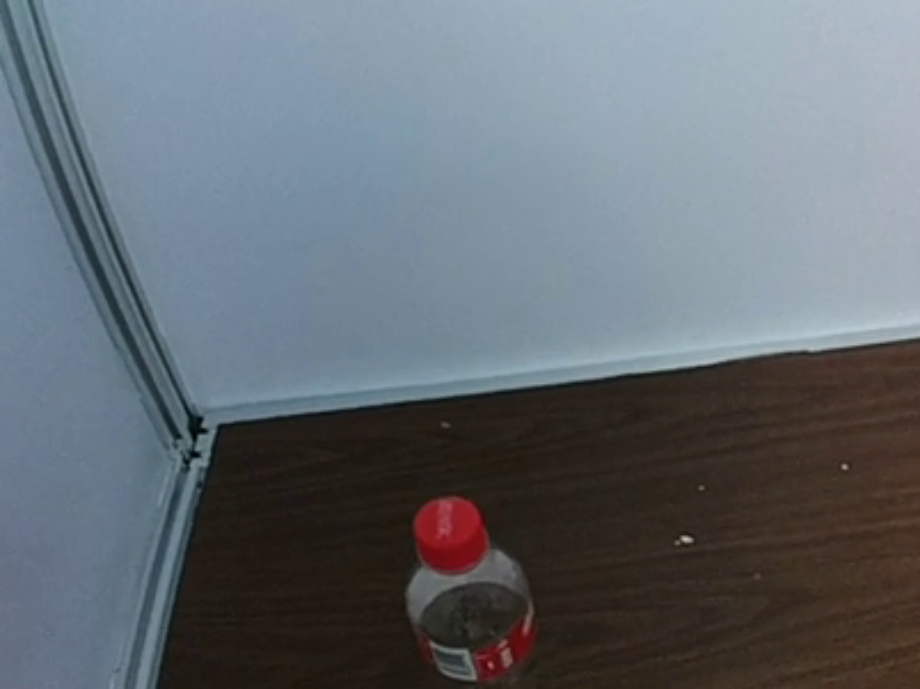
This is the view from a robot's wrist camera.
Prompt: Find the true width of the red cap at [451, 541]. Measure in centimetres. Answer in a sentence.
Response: To grasp the red cap at [451, 541], the gripper must open about 3 centimetres.

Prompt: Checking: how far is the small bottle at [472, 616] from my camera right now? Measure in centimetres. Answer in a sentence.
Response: The range from the camera to the small bottle at [472, 616] is 35 centimetres.

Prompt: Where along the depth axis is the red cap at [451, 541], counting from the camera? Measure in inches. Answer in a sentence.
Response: Relative to the camera, the red cap at [451, 541] sits at a depth of 13 inches.

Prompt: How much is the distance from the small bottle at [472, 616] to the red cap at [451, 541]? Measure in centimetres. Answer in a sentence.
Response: Measured in 3D, the distance from the small bottle at [472, 616] to the red cap at [451, 541] is 5 centimetres.

